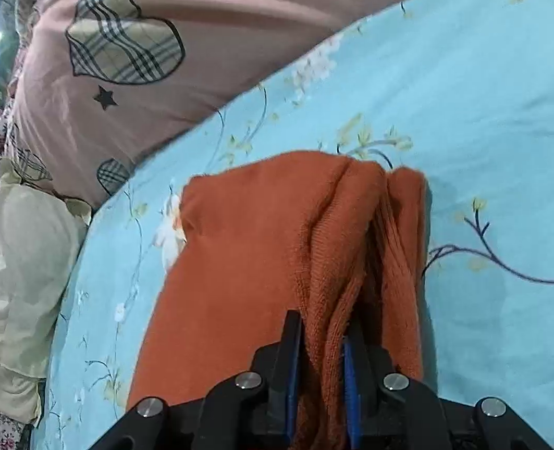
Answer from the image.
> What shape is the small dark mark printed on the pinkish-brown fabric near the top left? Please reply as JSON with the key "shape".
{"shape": "star"}
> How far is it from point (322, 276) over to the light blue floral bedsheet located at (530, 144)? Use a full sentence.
The actual distance between point (322, 276) and the light blue floral bedsheet located at (530, 144) is close to 12.7 centimeters.
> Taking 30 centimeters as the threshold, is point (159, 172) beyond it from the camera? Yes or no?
yes
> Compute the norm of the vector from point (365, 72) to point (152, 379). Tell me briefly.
The distance separating point (365, 72) and point (152, 379) is roughly 29.5 centimeters.
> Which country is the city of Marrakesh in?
Marrakesh is in Morocco.
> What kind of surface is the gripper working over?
A light blue floral bedsheet
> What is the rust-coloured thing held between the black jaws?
It is a piece of folded, soft knitted-looking fabric.
